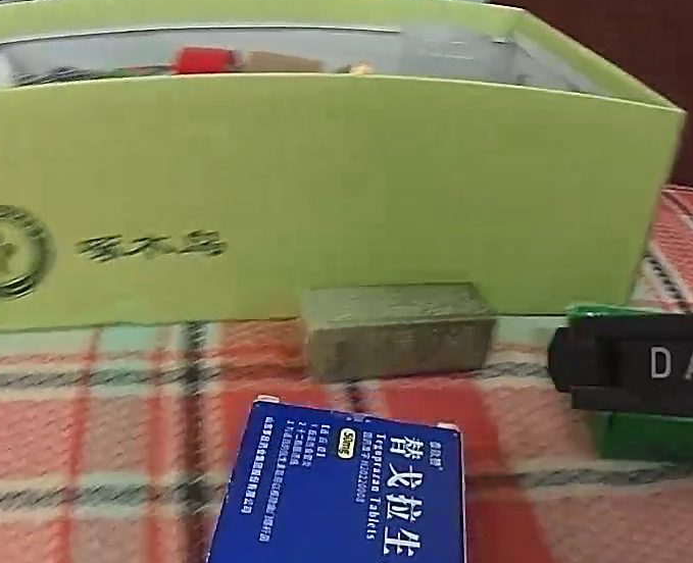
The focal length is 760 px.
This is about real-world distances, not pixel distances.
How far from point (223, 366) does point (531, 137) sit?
0.123 meters

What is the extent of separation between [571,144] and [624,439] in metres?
0.096

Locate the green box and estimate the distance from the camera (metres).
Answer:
[673,438], 0.216 metres

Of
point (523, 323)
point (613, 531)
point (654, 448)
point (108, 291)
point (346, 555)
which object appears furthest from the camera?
point (523, 323)

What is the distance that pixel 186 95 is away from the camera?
0.212m

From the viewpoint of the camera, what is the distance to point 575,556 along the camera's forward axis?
7.22 inches

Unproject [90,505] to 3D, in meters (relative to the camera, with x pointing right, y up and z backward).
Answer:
(-0.066, -0.056, -0.181)

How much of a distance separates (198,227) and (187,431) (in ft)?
0.216

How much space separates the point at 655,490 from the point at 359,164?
5.27 inches

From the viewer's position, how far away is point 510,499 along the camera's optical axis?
0.654 feet

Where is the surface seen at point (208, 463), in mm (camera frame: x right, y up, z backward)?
(-37, -49, -199)

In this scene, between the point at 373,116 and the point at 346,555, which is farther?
the point at 373,116

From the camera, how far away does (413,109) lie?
0.227m

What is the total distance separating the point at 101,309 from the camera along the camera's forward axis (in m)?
0.245

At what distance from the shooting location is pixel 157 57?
35.0 centimetres

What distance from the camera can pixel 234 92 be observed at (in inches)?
8.44

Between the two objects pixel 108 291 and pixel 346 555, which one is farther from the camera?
pixel 108 291

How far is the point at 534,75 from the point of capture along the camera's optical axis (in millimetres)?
350
